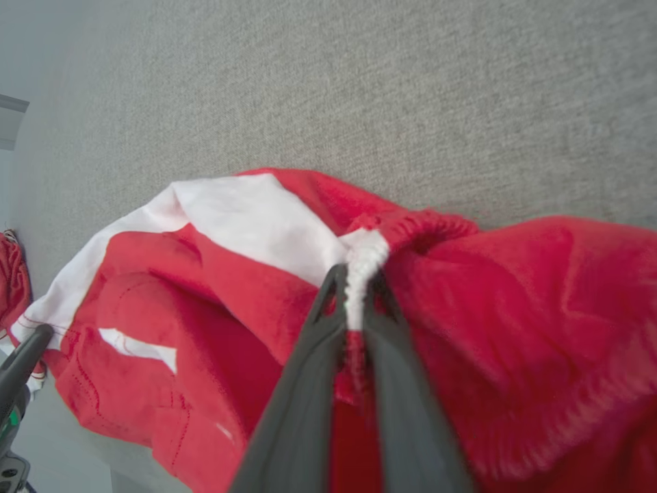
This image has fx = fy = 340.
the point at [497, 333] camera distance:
7.8 centimetres
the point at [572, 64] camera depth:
8.3 centimetres
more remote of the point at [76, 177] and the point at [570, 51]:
The point at [76, 177]
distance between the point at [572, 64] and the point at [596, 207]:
3.8 centimetres
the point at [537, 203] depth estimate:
8.9 centimetres
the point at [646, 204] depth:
7.5 centimetres
